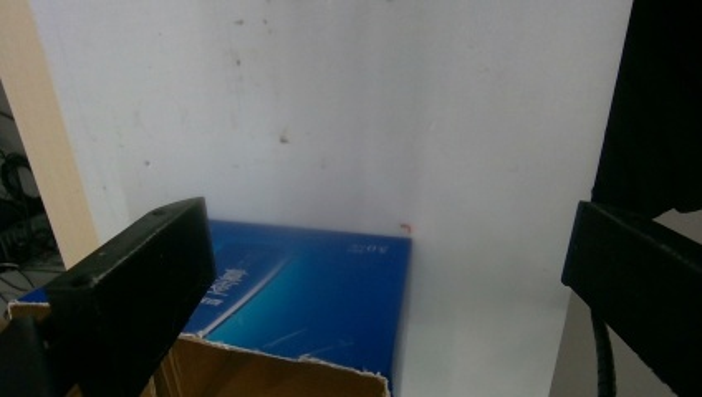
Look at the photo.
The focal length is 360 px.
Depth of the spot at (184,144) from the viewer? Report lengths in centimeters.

35

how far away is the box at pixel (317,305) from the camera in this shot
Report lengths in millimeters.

234

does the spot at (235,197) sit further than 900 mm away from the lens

no

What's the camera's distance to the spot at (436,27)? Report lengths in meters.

0.27

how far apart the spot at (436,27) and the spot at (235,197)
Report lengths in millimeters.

236

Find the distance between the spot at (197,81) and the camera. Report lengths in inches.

13

